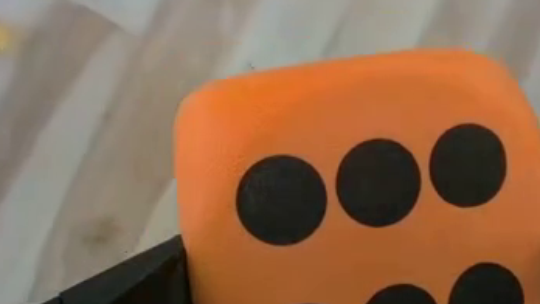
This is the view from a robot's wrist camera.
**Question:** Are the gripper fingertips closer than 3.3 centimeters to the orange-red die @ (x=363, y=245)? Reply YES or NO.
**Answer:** YES

